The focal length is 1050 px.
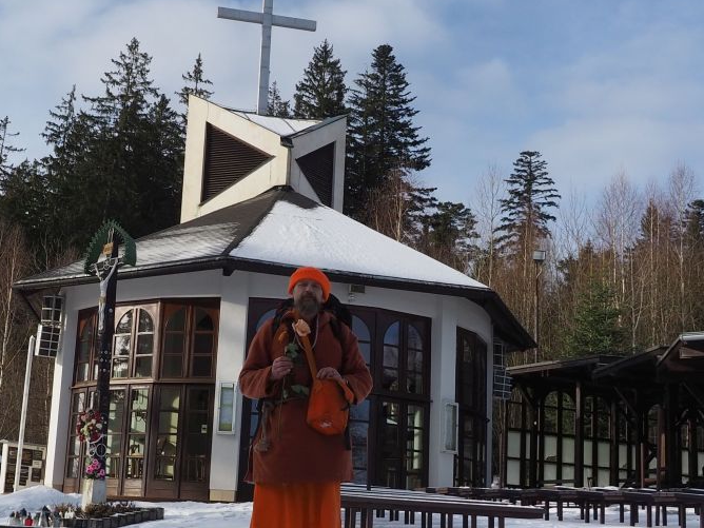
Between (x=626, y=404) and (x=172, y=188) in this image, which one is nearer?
(x=626, y=404)

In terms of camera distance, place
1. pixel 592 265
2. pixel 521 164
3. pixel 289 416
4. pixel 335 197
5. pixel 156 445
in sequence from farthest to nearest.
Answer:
pixel 521 164 → pixel 592 265 → pixel 335 197 → pixel 156 445 → pixel 289 416

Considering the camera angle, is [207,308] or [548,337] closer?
[207,308]

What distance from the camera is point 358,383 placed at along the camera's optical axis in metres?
5.68

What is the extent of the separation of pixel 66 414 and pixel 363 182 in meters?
28.7

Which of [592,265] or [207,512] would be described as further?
[592,265]

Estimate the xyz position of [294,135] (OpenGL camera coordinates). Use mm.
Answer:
(-1245, 2748, -22538)

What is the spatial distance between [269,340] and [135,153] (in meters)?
39.0

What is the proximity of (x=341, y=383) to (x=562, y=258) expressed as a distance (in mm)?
36059

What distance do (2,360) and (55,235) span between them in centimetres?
770

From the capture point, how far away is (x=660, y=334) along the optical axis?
35895 mm

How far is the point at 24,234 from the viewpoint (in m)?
41.1

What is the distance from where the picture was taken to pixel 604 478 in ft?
96.2

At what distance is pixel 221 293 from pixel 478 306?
18.1ft

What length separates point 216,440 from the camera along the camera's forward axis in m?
16.8

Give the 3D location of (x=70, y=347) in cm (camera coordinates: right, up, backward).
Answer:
(-519, -153, -1885)

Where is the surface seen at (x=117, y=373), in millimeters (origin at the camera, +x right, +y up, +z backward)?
(-4068, -1904, -17849)

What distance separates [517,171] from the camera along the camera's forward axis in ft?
162

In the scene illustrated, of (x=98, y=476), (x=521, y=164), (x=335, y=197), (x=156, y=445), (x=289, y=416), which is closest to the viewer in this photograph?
(x=289, y=416)

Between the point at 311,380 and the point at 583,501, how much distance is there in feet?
35.4

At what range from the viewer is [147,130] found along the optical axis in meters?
44.2

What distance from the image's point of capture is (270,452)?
5459mm

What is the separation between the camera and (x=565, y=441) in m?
28.8
